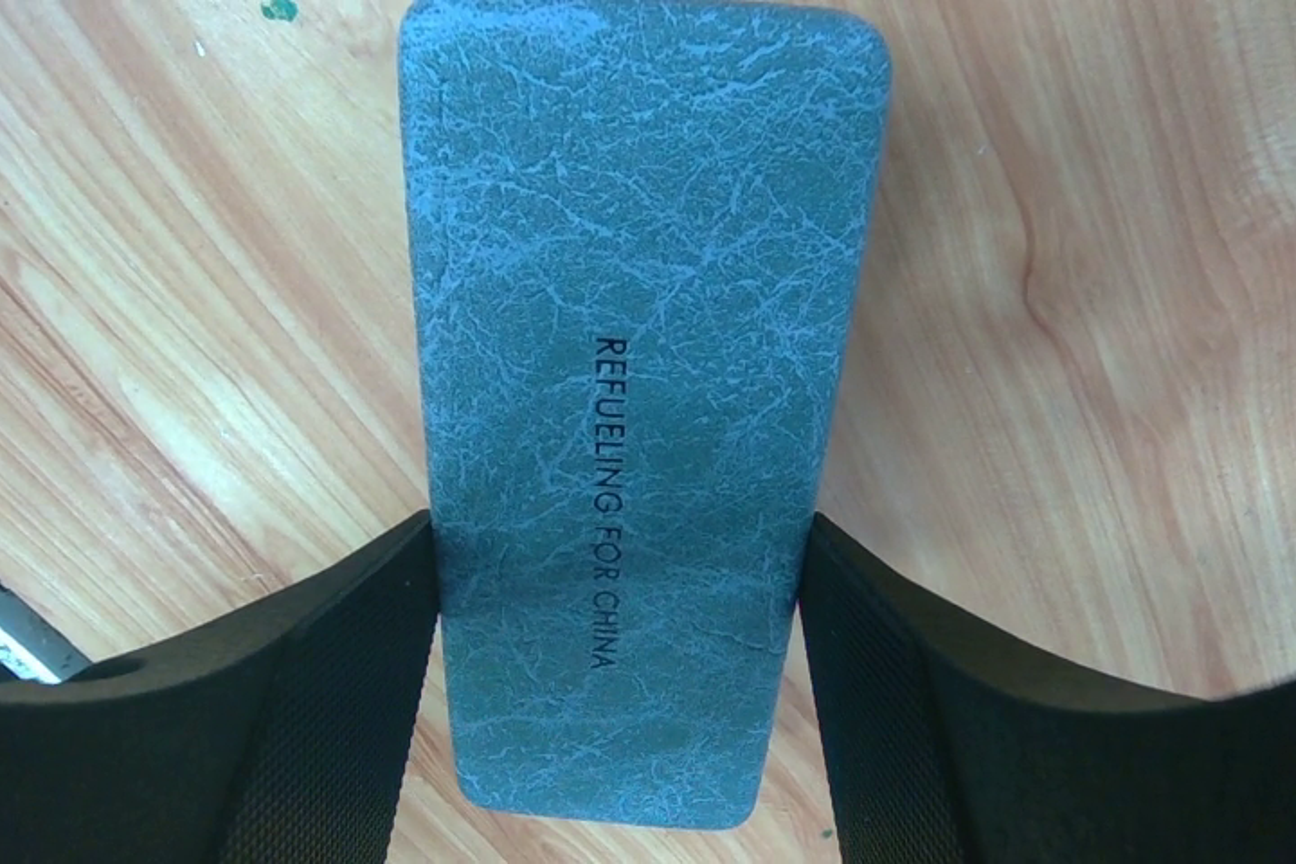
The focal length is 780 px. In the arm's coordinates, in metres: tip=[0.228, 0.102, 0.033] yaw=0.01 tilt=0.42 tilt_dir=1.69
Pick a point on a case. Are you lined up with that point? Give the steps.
Case: pixel (643, 324)
Where the gripper would land: (621, 529)
Gap right in the picture ≈ 0.005 m
Gap up in the picture ≈ 0.046 m
Picture right, in the arm's axes = (cos(yaw), sin(yaw)) = (cos(0.01), sin(0.01)) = (1.000, 0.010)
Picture up, in the arm's axes = (-sin(yaw), cos(yaw)) = (-0.010, 1.000)
Move = gap right · picture right + gap up · picture up = 0.005 · (1.000, 0.010) + 0.046 · (-0.010, 1.000) = (0.005, 0.046) m
Goal = tip + move = (0.228, 0.102) + (0.005, 0.046) = (0.233, 0.148) m
Distance to move = √(0.005² + 0.046²) = 0.046 m
Lined up (within 0.02 m)? 0.046 ≥ 0.02, so no
